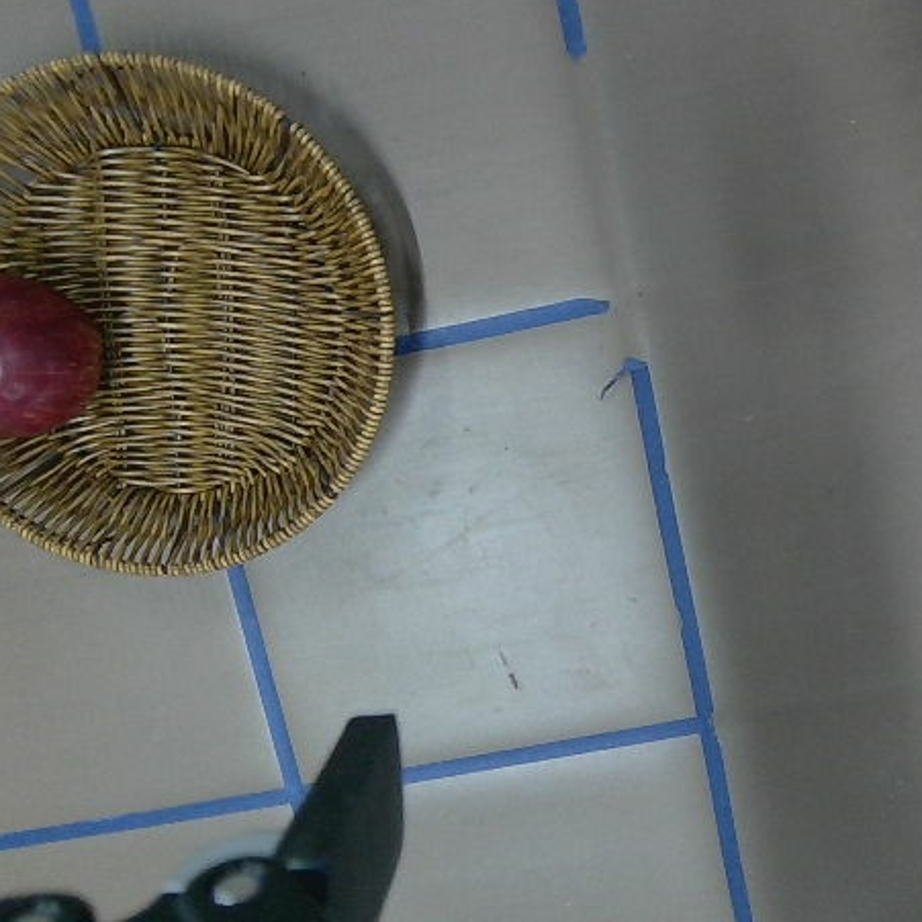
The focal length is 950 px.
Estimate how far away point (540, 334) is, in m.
0.49
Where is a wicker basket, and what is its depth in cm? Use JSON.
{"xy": [140, 185], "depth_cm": 47.4}
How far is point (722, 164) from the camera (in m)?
0.47
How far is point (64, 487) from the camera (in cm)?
49.0
